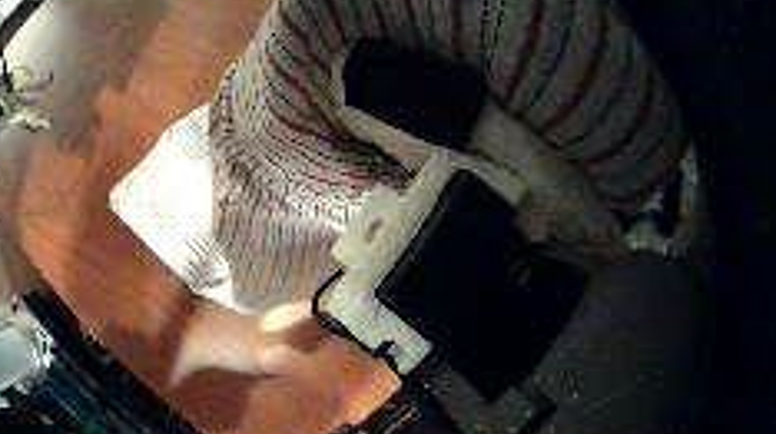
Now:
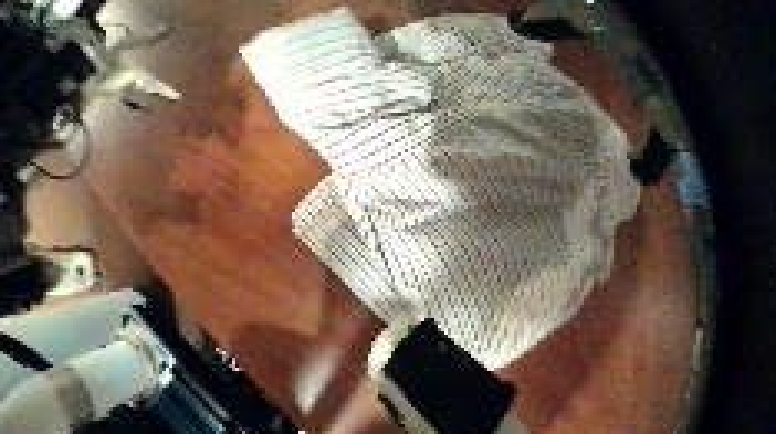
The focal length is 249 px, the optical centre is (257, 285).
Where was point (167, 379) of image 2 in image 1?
[48, 359]
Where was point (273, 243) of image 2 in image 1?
[105, 227]
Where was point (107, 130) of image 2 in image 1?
[8, 144]
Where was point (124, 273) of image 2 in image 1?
[29, 283]
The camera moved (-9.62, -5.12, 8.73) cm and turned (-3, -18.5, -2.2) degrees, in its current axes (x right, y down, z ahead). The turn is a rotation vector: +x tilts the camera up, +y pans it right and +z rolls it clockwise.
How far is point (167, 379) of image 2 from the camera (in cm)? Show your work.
Match in image 1: (48, 359)
Lens distortion: too large to triangulate
Depth ≈ 36.9 cm
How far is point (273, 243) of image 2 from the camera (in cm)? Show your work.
Match in image 1: (105, 227)
Lens distortion: too large to triangulate
Depth ≈ 20.9 cm
